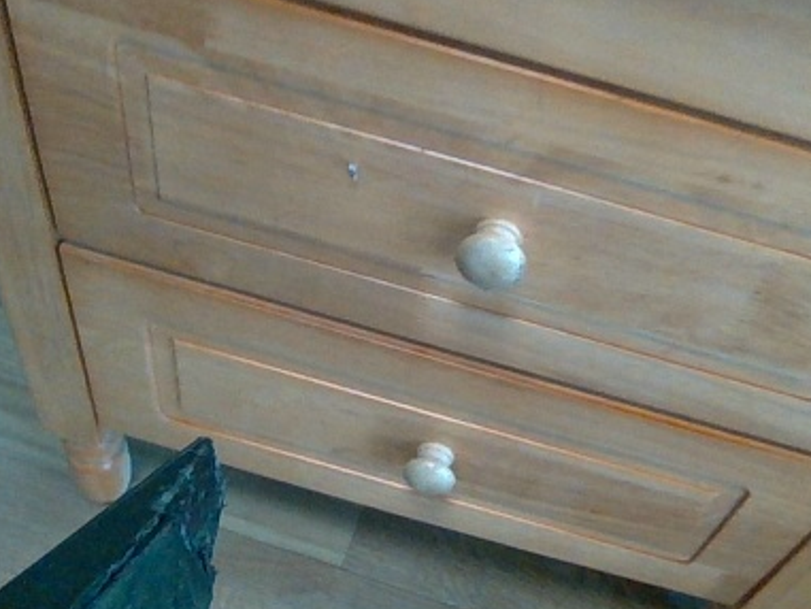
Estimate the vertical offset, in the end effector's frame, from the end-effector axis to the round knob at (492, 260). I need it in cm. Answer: 7.9 cm down
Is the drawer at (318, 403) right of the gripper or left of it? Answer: Left
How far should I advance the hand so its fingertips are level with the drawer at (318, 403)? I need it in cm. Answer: 25.1 cm
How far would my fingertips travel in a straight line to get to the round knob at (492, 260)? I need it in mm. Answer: 204 mm
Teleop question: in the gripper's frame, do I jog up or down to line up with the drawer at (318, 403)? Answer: Down
